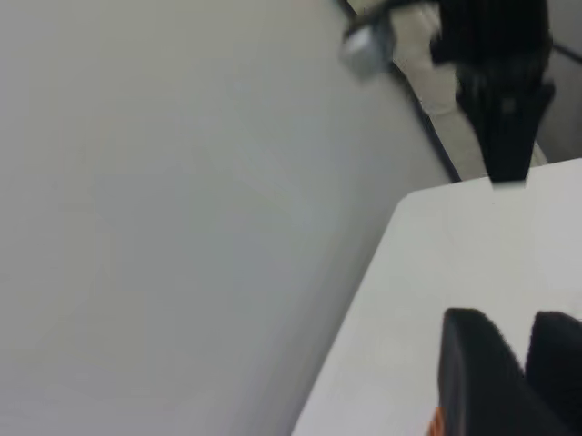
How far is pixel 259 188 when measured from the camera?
0.84 metres

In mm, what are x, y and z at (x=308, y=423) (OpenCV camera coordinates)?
(17, 279, 784)

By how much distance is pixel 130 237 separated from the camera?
26.63 inches

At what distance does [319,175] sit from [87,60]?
41.8 cm

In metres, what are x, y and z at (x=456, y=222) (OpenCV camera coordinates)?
(0.243, -0.003, 0.847)

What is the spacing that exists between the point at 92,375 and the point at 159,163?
26.8 cm

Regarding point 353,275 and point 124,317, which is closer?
point 124,317

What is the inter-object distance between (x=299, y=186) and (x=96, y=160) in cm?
34.6

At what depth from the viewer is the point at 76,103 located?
2.116ft

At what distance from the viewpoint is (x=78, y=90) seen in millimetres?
648

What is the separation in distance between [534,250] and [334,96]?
0.46 m

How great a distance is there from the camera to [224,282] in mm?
774

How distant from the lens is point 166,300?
70.4 cm

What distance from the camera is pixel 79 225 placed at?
2.075 ft

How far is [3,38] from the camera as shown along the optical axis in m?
0.59

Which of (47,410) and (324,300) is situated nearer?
(47,410)
